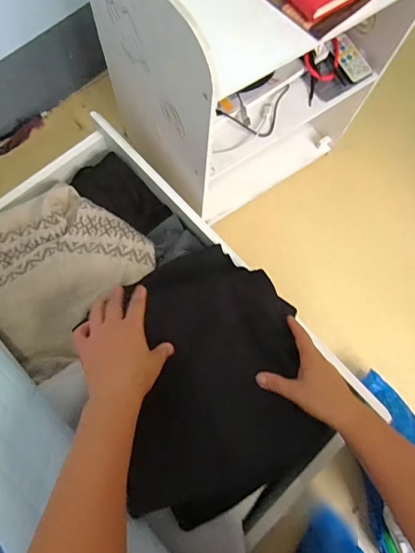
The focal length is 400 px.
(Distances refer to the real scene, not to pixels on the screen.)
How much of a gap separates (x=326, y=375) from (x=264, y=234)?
0.40 m

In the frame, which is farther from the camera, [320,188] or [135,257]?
[320,188]

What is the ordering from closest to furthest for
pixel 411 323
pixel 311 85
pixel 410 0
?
1. pixel 410 0
2. pixel 311 85
3. pixel 411 323

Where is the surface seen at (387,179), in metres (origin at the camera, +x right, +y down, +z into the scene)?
(0.397, -0.217, 0.889)

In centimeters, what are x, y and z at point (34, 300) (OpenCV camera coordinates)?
(-25.4, 3.4, 58.4)

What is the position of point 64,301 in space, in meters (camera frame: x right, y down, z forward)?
(-0.212, 0.036, 0.589)

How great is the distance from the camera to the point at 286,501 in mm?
562

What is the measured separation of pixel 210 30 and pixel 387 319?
2.038 feet

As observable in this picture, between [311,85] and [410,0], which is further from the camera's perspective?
[311,85]

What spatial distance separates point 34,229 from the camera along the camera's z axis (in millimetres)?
620

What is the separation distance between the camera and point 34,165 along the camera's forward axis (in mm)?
835

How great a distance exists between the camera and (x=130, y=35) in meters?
0.49

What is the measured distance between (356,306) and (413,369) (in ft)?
0.48

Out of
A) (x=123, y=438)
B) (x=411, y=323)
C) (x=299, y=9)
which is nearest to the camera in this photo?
(x=123, y=438)

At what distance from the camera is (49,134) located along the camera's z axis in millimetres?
848

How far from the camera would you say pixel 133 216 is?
0.70 m

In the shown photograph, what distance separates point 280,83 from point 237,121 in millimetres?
97

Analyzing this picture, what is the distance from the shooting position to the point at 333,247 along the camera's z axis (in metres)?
0.83

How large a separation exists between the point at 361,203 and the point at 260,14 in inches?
20.95

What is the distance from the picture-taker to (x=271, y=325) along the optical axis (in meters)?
0.56

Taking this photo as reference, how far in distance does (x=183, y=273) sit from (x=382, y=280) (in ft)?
1.47

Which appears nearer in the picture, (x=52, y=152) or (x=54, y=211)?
(x=54, y=211)

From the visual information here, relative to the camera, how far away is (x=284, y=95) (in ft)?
1.98
